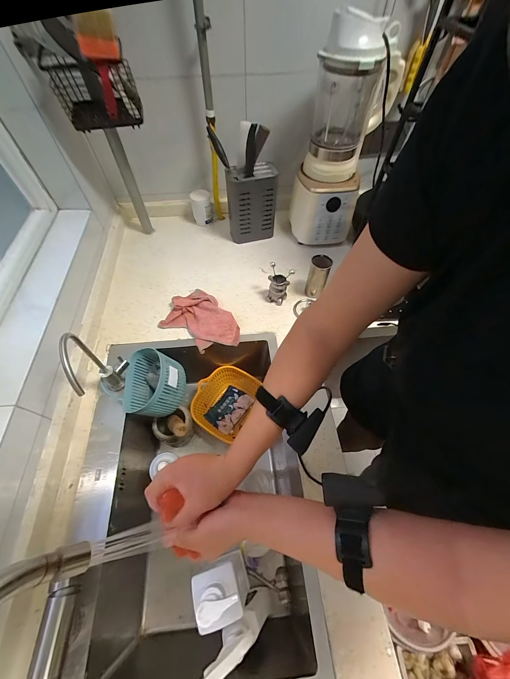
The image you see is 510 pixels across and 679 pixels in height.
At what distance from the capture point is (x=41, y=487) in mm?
481

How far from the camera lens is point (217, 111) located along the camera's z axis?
0.712m

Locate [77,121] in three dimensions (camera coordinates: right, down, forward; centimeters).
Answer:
(-39.3, -48.4, 58.0)

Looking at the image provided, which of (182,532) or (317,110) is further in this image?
(317,110)

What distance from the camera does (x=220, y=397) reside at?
824 millimetres

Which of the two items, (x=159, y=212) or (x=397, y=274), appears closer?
(x=397, y=274)

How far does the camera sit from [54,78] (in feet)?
1.637

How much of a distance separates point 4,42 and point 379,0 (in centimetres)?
76.5

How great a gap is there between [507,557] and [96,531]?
2.741 ft

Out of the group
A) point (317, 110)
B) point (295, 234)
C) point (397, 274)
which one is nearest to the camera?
point (397, 274)

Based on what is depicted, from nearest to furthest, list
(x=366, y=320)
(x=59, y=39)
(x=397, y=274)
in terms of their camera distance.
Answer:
(x=397, y=274)
(x=366, y=320)
(x=59, y=39)

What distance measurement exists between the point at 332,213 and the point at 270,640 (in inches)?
40.05

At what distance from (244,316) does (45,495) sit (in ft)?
1.893

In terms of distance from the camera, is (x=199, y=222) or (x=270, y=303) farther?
(x=199, y=222)

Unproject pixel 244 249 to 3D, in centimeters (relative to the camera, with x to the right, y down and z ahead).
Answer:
(-3.8, -31.4, 90.8)

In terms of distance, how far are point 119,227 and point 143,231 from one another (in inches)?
3.00

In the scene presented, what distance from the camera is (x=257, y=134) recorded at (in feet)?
2.181

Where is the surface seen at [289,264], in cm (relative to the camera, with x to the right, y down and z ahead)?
(11.4, -24.8, 86.4)

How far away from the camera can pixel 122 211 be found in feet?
3.007

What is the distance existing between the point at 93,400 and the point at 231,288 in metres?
0.473

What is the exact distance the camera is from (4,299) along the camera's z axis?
0.566 m

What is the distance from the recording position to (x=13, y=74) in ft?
1.635

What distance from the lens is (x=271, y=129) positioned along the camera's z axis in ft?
2.245
